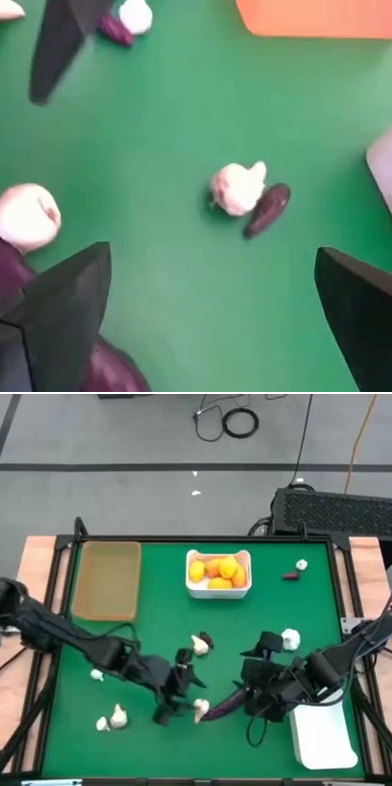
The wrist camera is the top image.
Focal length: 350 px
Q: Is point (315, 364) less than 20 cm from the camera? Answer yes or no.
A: No.
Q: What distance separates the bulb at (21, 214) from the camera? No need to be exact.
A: About 22 cm.
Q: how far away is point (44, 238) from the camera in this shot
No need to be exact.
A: It's 24 cm away.
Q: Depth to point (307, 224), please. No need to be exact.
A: Roughly 33 cm from the viewpoint.
